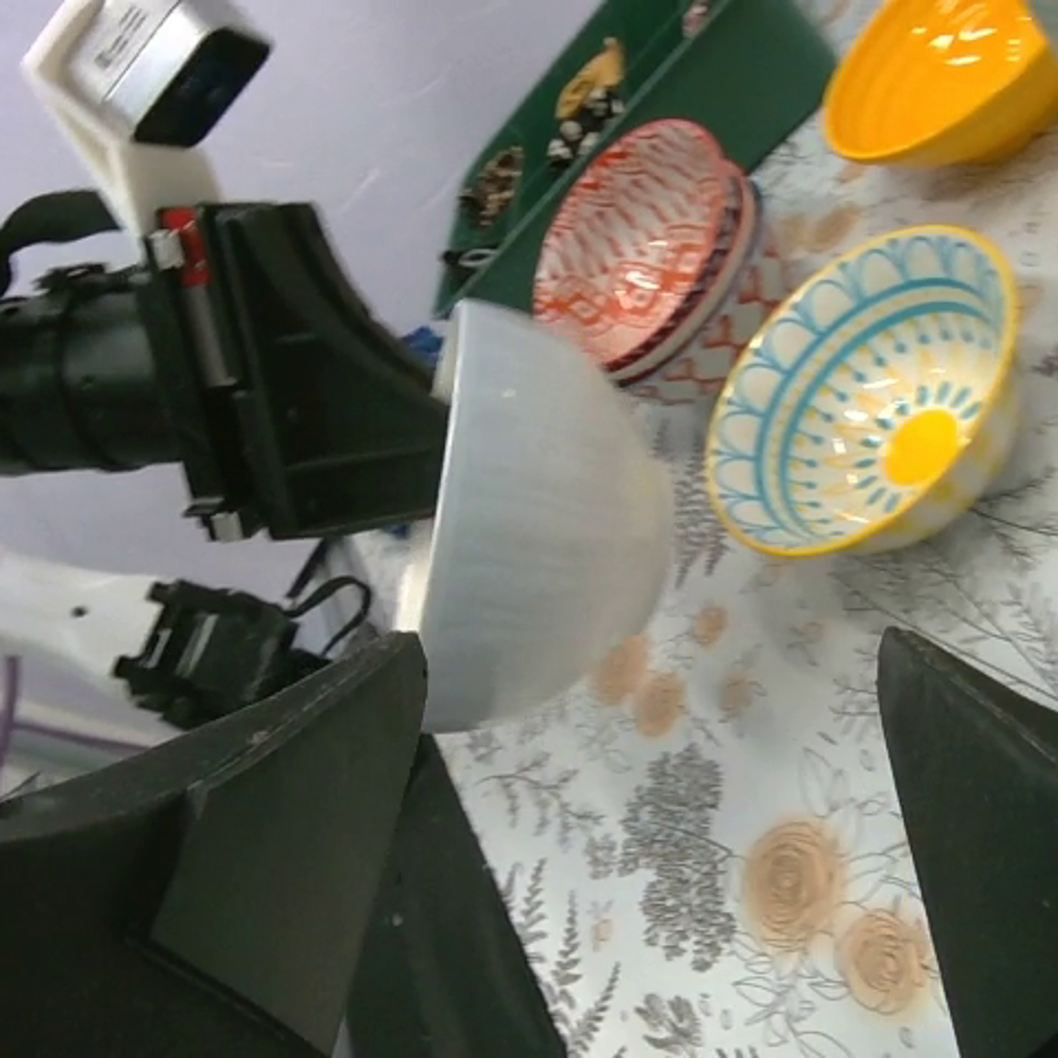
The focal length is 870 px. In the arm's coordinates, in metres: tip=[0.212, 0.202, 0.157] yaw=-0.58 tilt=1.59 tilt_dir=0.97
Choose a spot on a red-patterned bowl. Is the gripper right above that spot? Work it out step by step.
Red-patterned bowl: pixel (629, 243)
Where the gripper would land: (1044, 866)
Error right in the image ≈ -0.084 m
Error up in the image ≈ 0.318 m
Image right, in the arm's axes = (cos(yaw), sin(yaw)) = (cos(-0.58), sin(-0.58)) = (0.836, -0.548)
Image up, in the arm's axes = (-sin(yaw), cos(yaw)) = (0.548, 0.836)
Move = error right × image right + error up × image up = -0.084 × (0.836, -0.548) + 0.318 × (0.548, 0.836) = (0.104, 0.312) m
New position = tip + move = (0.212, 0.202) + (0.104, 0.312) = (0.316, 0.514) m
Distance to move = √(0.104² + 0.312²) = 0.329 m
Lined up (within 0.02 m)? 0.329 ≥ 0.02, so no
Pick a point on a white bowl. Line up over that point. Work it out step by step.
White bowl: pixel (541, 556)
Where the gripper would land: (1044, 866)
Error right in the image ≈ -0.037 m
Error up in the image ≈ 0.044 m
Image right, in the arm's axes = (cos(yaw), sin(yaw)) = (cos(-0.58), sin(-0.58)) = (0.836, -0.548)
Image up, in the arm's axes = (-sin(yaw), cos(yaw)) = (0.548, 0.836)
Move = error right × image right + error up × image up = -0.037 × (0.836, -0.548) + 0.044 × (0.548, 0.836) = (-0.007, 0.057) m
New position = tip + move = (0.212, 0.202) + (-0.007, 0.057) = (0.205, 0.259) m
Distance to move = √((-0.007)² + 0.057²) = 0.057 m
Lined up before the move (within 0.02 m)? 0.057 ≥ 0.02, so no
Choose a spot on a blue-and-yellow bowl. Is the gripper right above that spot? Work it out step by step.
Blue-and-yellow bowl: pixel (865, 419)
Where the gripper would land: (1044, 866)
Error right in the image ≈ -0.011 m
Error up in the image ≈ 0.168 m
Image right, in the arm's axes = (cos(yaw), sin(yaw)) = (cos(-0.58), sin(-0.58)) = (0.836, -0.548)
Image up, in the arm's axes = (-sin(yaw), cos(yaw)) = (0.548, 0.836)
Move = error right × image right + error up × image up = -0.011 × (0.836, -0.548) + 0.168 × (0.548, 0.836) = (0.083, 0.146) m
New position = tip + move = (0.212, 0.202) + (0.083, 0.146) = (0.295, 0.348) m
Distance to move = √(0.083² + 0.146²) = 0.168 m
Lined up (within 0.02 m)? 0.168 ≥ 0.02, so no
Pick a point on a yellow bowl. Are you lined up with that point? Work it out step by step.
Yellow bowl: pixel (948, 82)
Where the gripper would land: (1044, 866)
Error right in the image ≈ 0.072 m (measured parallel to the ground, though from here the point appears left of the landing spot)
Error up in the image ≈ 0.319 m
Image right, in the arm's axes = (cos(yaw), sin(yaw)) = (cos(-0.58), sin(-0.58)) = (0.836, -0.548)
Image up, in the arm's axes = (-sin(yaw), cos(yaw)) = (0.548, 0.836)
Move = error right × image right + error up × image up = 0.072 × (0.836, -0.548) + 0.319 × (0.548, 0.836) = (0.235, 0.227) m
New position = tip + move = (0.212, 0.202) + (0.235, 0.227) = (0.447, 0.429) m
Distance to move = √(0.235² + 0.227²) = 0.327 m
Lined up (within 0.02 m)? 0.327 ≥ 0.02, so no
